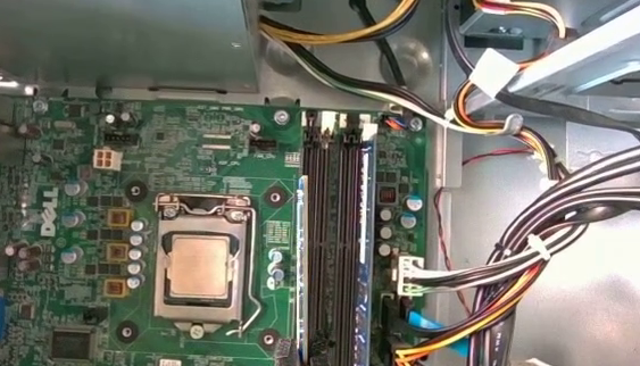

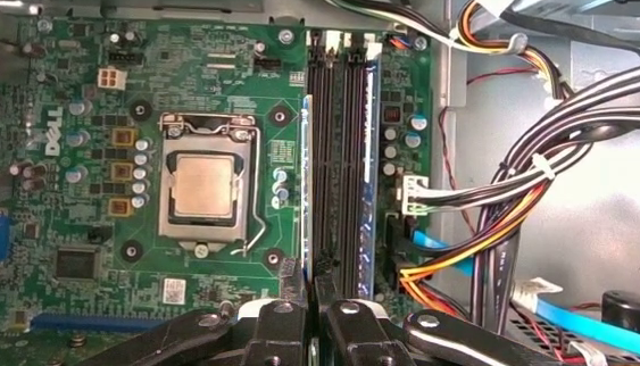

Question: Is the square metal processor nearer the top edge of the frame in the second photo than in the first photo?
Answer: yes

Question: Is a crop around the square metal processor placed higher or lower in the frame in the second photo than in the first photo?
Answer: higher

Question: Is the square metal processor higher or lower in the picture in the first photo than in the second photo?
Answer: lower

